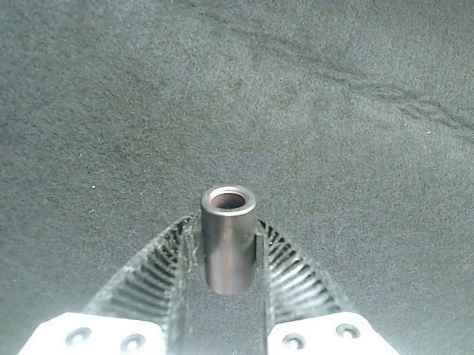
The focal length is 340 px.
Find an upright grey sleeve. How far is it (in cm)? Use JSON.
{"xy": [228, 245], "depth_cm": 11.3}
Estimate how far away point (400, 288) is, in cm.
21.0
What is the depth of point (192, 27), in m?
0.18
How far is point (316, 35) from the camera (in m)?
0.20
